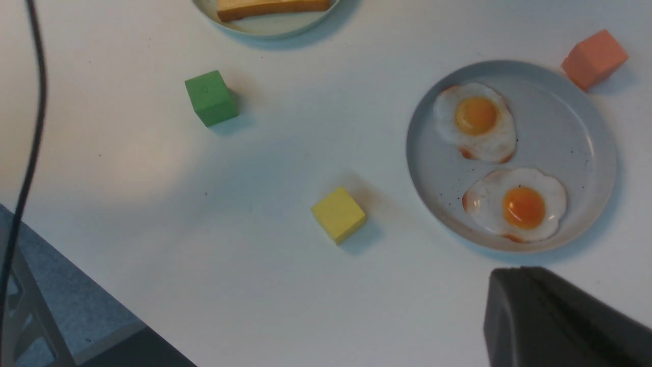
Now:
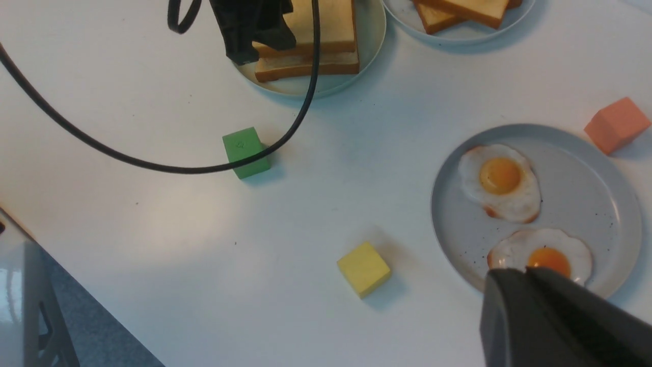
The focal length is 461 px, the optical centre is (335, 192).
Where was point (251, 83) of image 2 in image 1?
[214, 22]
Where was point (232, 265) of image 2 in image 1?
[203, 216]
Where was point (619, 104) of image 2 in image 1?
[597, 37]
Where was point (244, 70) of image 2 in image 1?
[205, 8]
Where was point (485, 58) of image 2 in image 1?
out of view
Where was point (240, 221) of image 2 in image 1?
[209, 171]
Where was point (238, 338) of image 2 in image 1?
[212, 289]
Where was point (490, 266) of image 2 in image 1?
[465, 207]
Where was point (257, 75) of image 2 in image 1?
[220, 14]
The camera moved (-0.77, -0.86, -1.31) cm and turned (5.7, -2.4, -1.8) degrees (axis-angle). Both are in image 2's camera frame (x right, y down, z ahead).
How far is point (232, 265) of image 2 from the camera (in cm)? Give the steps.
Match in image 1: (203, 216)
Lens distortion: small
Corrected for the turn = (203, 216) rotated by (-5.7, 2.4, 1.8) degrees = (221, 258)
Shift in x = 221 − 232 = -11 px
Pixels from centre = 221 − 335 = -114 px
Depth = (focal length × move right − pixels from centre × move ahead) ÷ shift = (461 × (-0.77) − (-114) × (-1.31)) ÷ (-11) = (-354.97 − 149.34) ÷ (-11) = -504.31 ÷ (-11) = 45.8 cm
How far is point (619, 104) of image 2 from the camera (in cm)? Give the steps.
Match in image 1: (597, 37)
Lens distortion: small
Corrected for the turn = (597, 37) rotated by (-5.7, 2.4, 1.8) degrees = (620, 92)
Shift in y = 92 − 104 = -12 px
Pixels from centre = 92 − 192 = -100 px
Depth = (focal length × move down − pixels from centre × move ahead) ÷ shift = (461 × (-0.86) − (-100) × (-1.31)) ÷ (-12) = (-396.46 − 131) ÷ (-12) = -527.46 ÷ (-12) = 44.0 cm
